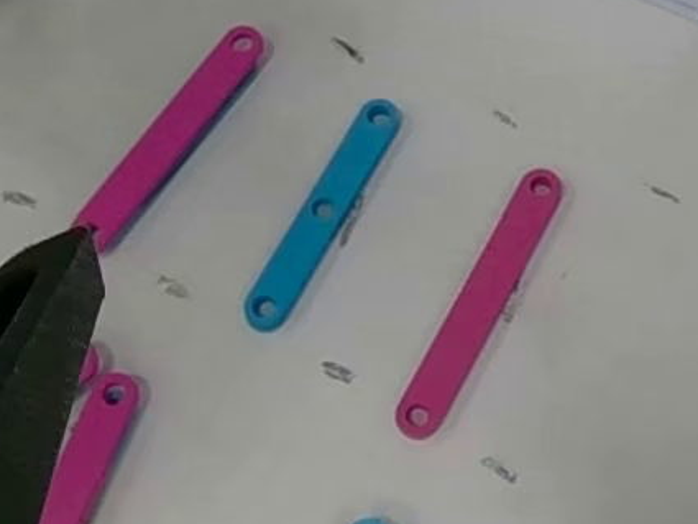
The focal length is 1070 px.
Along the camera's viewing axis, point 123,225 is 474 mm out.
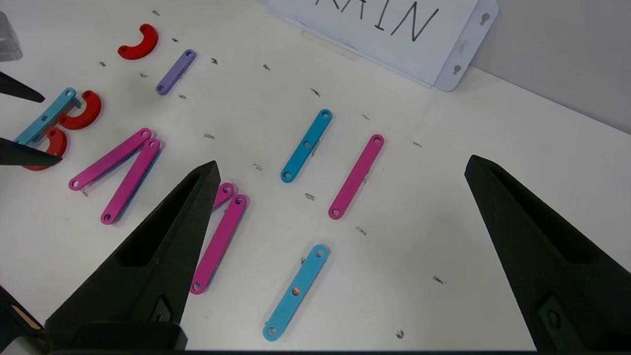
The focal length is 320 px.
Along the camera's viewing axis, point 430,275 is 370 mm out.
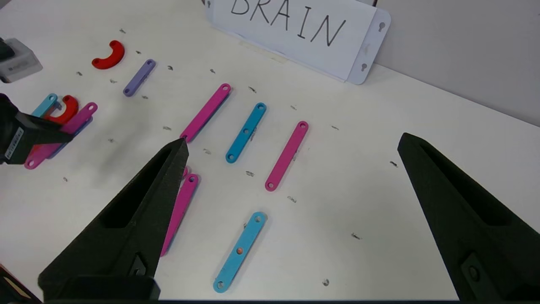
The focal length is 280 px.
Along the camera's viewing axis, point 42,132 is 344 mm out.
